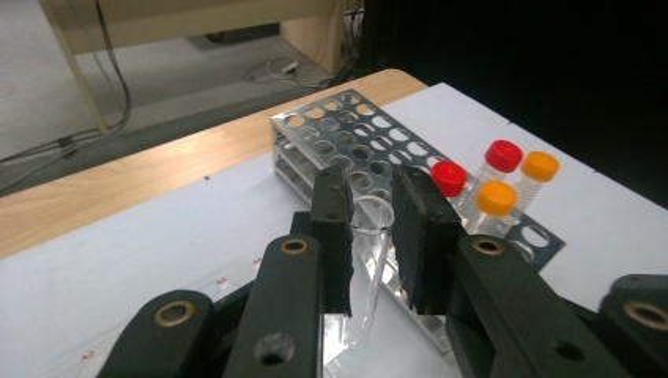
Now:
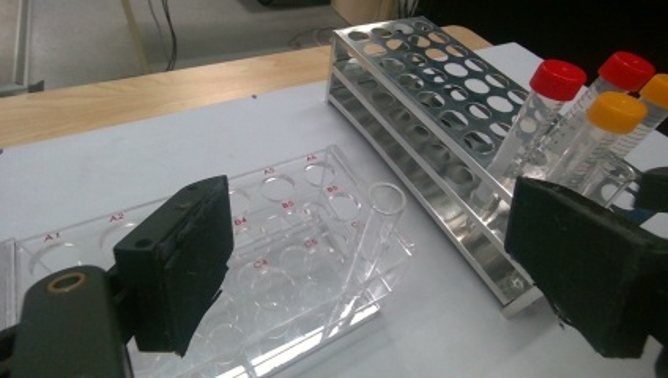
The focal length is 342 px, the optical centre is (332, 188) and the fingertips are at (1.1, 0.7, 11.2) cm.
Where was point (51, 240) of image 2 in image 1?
out of view
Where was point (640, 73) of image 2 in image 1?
[511, 160]
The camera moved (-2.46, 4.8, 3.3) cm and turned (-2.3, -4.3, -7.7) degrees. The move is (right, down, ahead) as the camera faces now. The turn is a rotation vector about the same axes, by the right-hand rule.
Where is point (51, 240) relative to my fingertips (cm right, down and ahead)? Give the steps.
Same point in image 1: out of view, so can't triangulate
Estimated depth ~ 13.9 cm
Right of the camera ~ -11.6 cm
Down from the camera ~ 2.1 cm
Offset = (right, down, depth) - fingertips = (-11.6, 2.1, 13.9) - (1.1, 0.7, 11.2) = (-12.7, 1.4, 2.7) cm
Would closing now pinch that exact spot? no
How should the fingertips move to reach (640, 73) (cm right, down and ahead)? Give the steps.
Same point in image 1: (511, 160)
Lens distortion: small
Corrected for the turn = (511, 160) rotated by (2.3, 4.3, 7.7) degrees = (549, 172)
Disparity in y = 172 - 73 = 99 px
Pixels from centre = 172 - 188 = -16 px
Depth = (focal length * move down - pixels from centre * move ahead) / disparity = (342 * 4.8 - (-16) * 3.3) / 99 = (1641.6 - (-52.8)) / 99 = 1694.4 / 99 = 17.1 cm
Right of the camera = (x - centre x) * depth / focal length = (640 - 332) * 17.1 / 342 = 15.4 cm
Down from the camera = (y - centre y) * depth / focal length = (73 - 188) * 17.1 / 342 = -5.8 cm
Offset = (right, down, depth) - fingertips = (15.4, -5.8, 17.1) - (1.1, 0.7, 11.2) = (14.3, -6.5, 5.9) cm
Would closing now pinch that exact spot? no
